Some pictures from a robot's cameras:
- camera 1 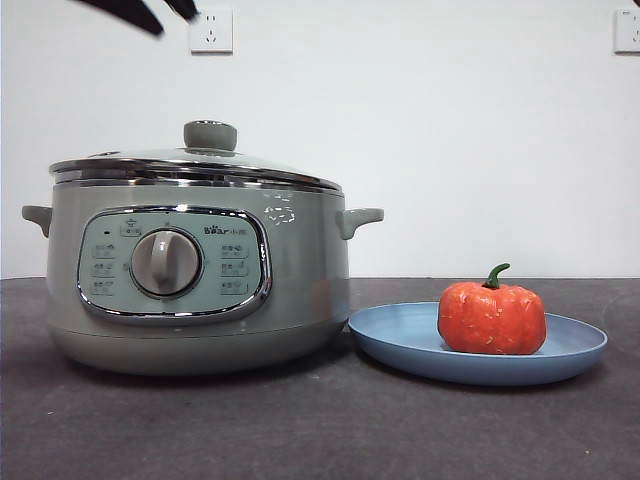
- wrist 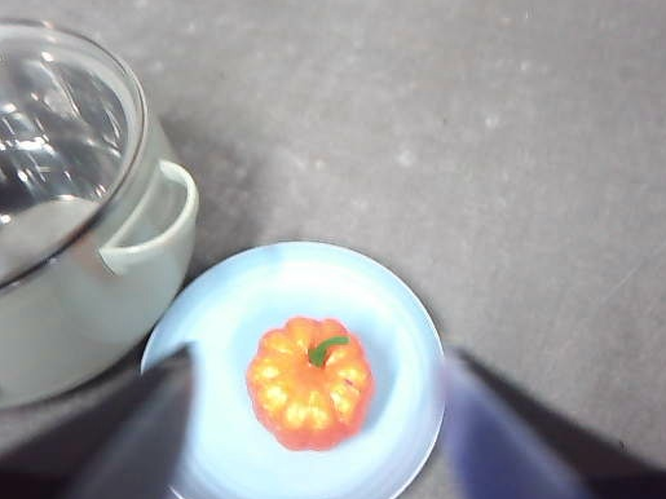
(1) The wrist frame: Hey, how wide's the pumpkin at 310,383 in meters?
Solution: 0.073
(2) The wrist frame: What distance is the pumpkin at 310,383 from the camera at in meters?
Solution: 0.339
